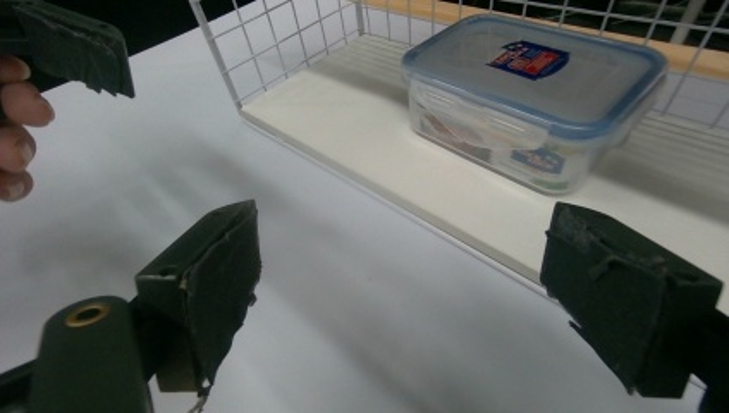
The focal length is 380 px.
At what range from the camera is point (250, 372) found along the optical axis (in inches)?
6.81

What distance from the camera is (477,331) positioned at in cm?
17.4

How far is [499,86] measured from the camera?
193mm

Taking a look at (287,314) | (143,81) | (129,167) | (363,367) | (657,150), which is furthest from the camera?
(143,81)

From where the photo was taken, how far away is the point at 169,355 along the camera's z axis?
0.210 feet

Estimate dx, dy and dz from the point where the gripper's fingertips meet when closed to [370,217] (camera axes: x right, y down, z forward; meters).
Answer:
(-0.005, 0.001, 0.117)

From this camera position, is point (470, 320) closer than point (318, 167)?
Yes

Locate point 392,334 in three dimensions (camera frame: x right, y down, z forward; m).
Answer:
(0.014, 0.061, 0.177)

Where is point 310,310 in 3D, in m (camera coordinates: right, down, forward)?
(-0.027, 0.053, 0.191)

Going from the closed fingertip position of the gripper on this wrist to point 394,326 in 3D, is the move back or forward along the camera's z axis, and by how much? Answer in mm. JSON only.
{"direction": "forward", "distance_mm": 68}

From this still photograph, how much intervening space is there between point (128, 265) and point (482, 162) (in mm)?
222

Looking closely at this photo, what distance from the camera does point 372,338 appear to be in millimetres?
178

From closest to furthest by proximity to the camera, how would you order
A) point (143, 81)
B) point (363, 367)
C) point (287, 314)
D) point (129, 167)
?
point (363, 367) → point (287, 314) → point (129, 167) → point (143, 81)

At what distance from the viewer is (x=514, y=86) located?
191 millimetres

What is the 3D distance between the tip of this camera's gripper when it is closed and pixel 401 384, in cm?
8.7

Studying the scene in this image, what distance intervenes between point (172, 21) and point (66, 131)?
24.0cm

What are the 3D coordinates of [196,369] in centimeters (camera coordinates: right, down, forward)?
(-2.9, 2.8, 6.5)

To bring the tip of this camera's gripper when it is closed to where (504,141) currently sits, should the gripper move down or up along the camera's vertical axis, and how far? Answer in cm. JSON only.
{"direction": "up", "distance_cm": 4.0}

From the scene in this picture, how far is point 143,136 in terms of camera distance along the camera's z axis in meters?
0.32

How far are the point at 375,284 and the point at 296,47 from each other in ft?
1.02

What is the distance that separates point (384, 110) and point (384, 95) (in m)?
0.02

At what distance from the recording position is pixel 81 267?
0.749 feet

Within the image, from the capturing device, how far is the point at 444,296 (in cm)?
18.7

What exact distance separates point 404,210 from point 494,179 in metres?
0.06

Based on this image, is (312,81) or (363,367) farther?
(312,81)

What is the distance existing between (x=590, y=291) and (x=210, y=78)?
0.40 meters

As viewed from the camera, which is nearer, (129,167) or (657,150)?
(657,150)
